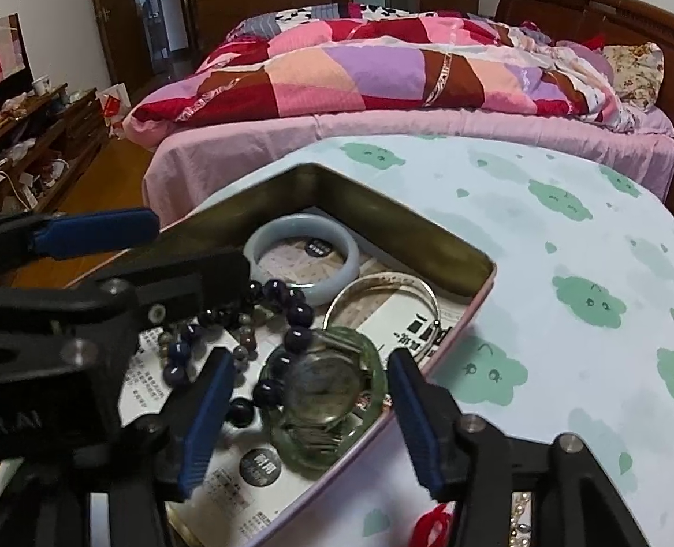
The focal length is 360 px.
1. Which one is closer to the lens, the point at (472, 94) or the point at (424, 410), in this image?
The point at (424, 410)
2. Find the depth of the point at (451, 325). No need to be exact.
190 millimeters
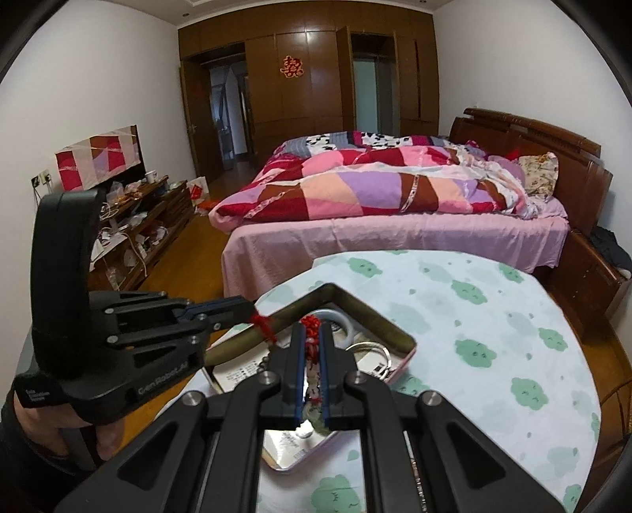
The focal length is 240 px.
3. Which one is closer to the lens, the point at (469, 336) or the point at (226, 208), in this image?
The point at (469, 336)
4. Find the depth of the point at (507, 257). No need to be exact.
884 millimeters
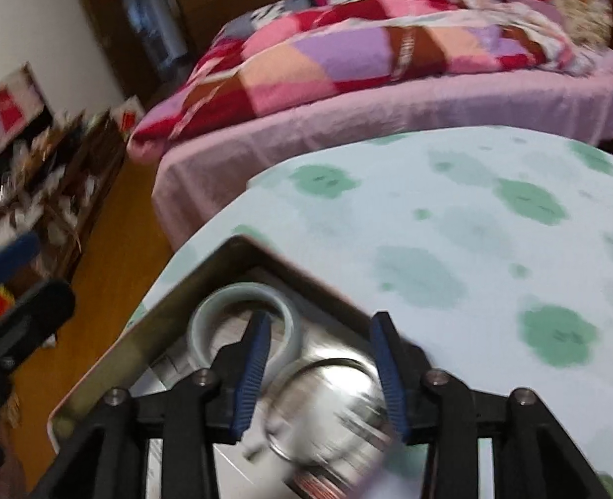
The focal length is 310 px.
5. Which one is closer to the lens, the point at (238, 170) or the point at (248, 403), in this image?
The point at (248, 403)
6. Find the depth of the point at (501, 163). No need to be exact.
238 millimeters
